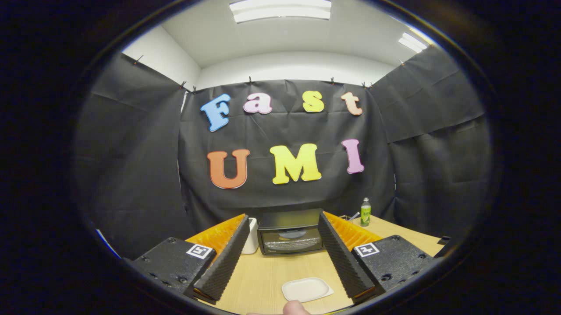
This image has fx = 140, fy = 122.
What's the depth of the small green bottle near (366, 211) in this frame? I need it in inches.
The distance between the lens and the small green bottle near (366, 211) is 26.1 inches.
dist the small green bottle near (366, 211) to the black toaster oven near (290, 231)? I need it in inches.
From the small green bottle near (366, 211) to the black toaster oven near (290, 231) it is 19.0 inches.
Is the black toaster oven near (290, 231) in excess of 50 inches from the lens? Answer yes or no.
no
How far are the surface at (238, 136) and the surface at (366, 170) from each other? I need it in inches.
The actual distance between the surface at (238, 136) and the surface at (366, 170) is close to 41.4 inches.
